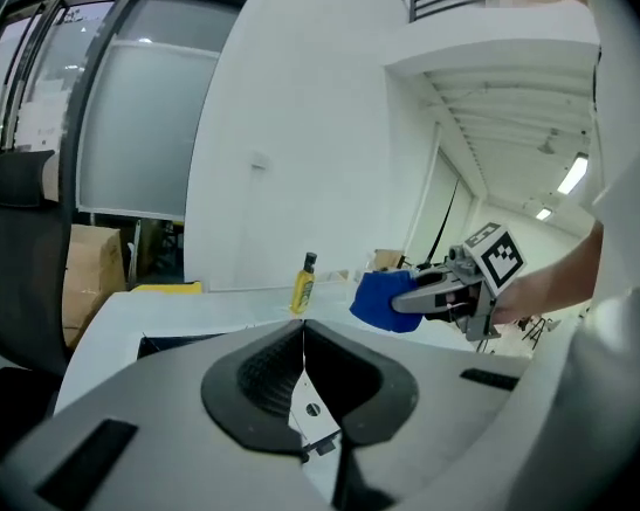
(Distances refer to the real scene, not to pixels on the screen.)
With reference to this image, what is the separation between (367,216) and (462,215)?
3.87 m

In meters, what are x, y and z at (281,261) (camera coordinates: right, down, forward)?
(-0.275, 0.044, 1.243)

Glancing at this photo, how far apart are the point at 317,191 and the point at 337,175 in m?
0.20

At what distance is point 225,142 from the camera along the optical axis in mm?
738

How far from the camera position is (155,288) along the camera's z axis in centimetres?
63.3

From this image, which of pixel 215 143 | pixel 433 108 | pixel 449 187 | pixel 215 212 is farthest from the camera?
pixel 449 187

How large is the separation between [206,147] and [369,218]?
4.462 feet

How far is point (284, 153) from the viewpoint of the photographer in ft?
3.08

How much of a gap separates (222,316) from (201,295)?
119 mm

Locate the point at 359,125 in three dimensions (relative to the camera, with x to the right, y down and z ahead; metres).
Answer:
(0.320, -0.965, 1.115)

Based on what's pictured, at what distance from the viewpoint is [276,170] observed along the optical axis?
3.143 ft

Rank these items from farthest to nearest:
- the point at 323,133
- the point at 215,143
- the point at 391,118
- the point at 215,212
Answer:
the point at 391,118 → the point at 323,133 → the point at 215,212 → the point at 215,143

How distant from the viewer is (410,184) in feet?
5.72

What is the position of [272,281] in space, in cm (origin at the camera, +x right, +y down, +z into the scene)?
(-35.0, 19.4, 126.7)

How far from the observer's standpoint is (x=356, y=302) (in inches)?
11.14

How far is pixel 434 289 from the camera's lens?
0.731 ft

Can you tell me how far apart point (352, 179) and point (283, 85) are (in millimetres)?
812

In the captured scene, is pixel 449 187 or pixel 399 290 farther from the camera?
pixel 449 187

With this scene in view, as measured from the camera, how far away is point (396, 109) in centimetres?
122.4

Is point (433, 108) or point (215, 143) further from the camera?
point (433, 108)

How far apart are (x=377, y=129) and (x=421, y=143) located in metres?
0.80

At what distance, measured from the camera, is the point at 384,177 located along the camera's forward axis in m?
1.47

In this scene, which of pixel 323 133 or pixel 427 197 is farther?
pixel 427 197
